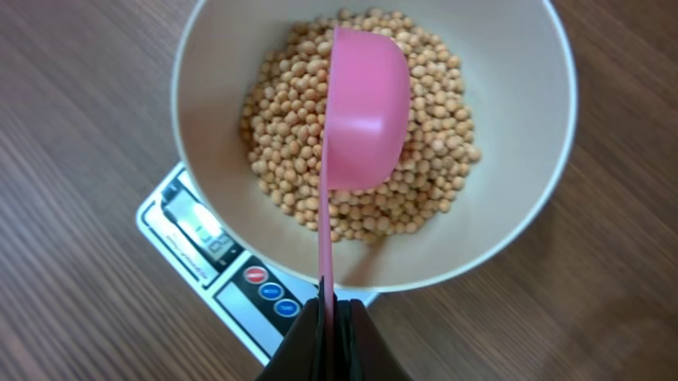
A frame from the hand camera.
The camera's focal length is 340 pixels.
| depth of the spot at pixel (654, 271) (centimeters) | 23 |
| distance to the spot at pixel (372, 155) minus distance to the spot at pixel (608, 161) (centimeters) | -10 |
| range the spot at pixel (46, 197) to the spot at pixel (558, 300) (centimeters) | 37 |
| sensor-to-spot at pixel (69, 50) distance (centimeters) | 26 |
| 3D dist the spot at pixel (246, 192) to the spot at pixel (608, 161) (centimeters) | 24 |
